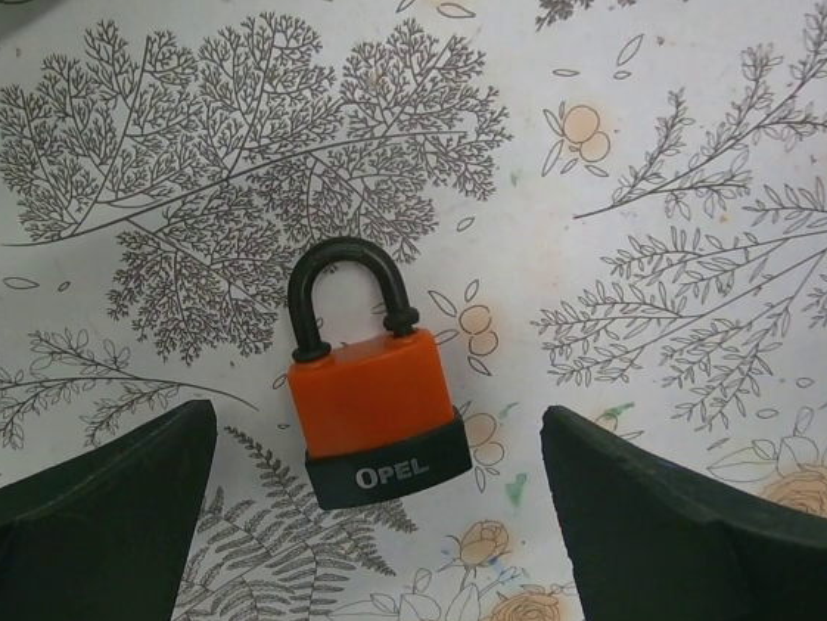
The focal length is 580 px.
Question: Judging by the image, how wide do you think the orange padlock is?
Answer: 4.1 cm

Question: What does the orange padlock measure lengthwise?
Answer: 7.3 cm

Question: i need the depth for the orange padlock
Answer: 15.6 cm

